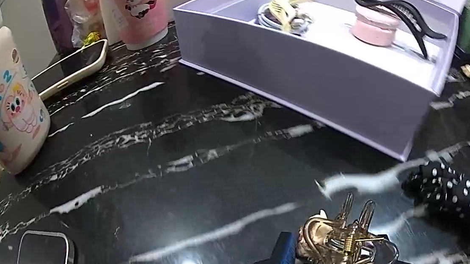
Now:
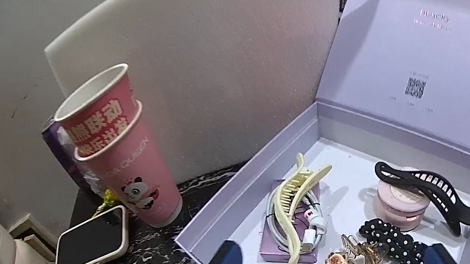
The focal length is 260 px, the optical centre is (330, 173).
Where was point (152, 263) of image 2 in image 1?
[126, 71]
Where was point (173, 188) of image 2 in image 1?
[165, 12]
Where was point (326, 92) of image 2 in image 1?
out of view
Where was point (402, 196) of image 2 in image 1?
[377, 14]
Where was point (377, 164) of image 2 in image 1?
out of view
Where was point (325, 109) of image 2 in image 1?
out of view
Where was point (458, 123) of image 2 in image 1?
out of view
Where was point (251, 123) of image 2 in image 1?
out of view
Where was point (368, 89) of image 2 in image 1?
out of view
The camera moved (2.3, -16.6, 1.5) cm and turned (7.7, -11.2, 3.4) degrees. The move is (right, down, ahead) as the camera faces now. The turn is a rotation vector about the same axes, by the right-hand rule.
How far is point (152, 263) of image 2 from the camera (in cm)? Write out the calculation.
In image 1: (126, 71)
Lens distortion: too large to triangulate
Depth by eye ≈ 22.7 cm
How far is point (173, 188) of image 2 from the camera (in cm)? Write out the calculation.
In image 1: (165, 12)
Lens distortion: too large to triangulate
Depth by eye ≈ 25.9 cm
